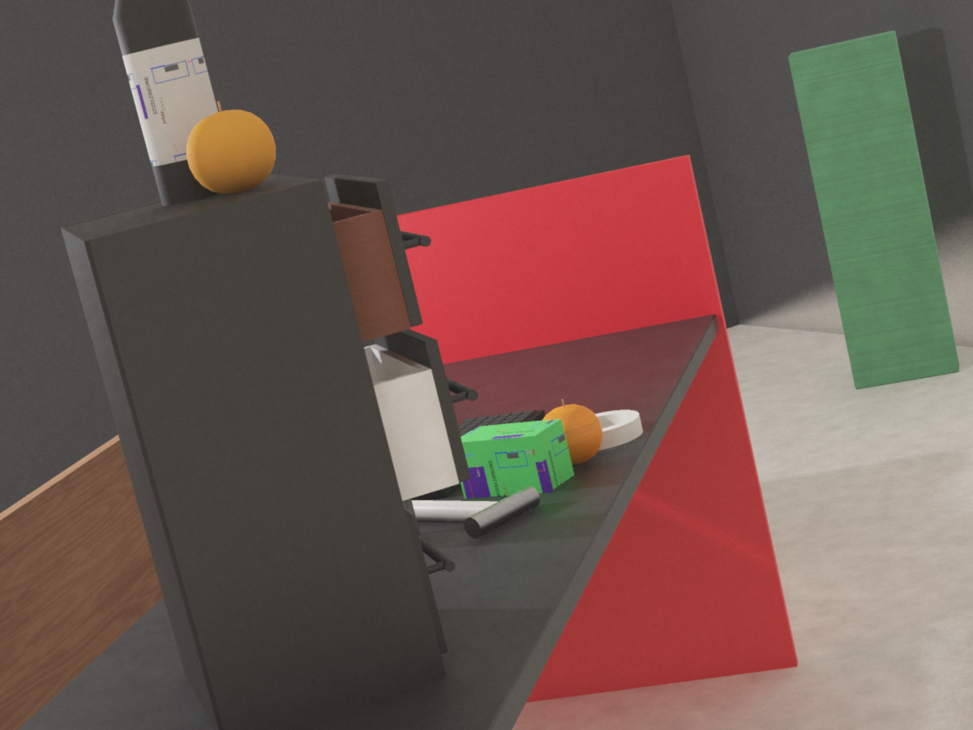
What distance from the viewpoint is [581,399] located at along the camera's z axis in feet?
9.462

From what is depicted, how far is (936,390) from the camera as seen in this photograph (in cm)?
503.3

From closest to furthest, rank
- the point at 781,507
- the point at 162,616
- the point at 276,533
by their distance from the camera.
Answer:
the point at 276,533
the point at 162,616
the point at 781,507

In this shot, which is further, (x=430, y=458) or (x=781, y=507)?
(x=781, y=507)

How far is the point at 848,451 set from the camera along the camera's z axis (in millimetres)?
4670

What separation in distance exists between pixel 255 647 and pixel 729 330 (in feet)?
15.595

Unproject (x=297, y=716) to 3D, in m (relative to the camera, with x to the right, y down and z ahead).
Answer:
(-0.177, 0.328, 1.806)

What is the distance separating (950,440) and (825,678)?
1.377m

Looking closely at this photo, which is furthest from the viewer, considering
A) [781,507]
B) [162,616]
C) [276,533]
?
[781,507]

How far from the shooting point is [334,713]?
1.816 meters

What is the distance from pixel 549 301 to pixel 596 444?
2.915ft

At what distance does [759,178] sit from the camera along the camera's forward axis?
6109 mm

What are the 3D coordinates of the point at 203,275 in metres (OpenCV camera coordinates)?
(-0.254, -0.080, 1.732)

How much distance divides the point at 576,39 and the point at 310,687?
4.546m

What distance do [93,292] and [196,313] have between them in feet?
0.342

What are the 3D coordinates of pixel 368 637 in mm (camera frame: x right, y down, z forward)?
(-111, 257, 1817)

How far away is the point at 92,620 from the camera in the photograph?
261.2cm

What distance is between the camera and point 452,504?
236.7 cm

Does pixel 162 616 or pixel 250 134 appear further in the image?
pixel 162 616

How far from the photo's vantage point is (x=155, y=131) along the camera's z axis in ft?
6.142

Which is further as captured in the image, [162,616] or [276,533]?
[162,616]

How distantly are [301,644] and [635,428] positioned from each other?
87.9 cm

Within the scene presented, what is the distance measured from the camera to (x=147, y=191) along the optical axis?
5.570m
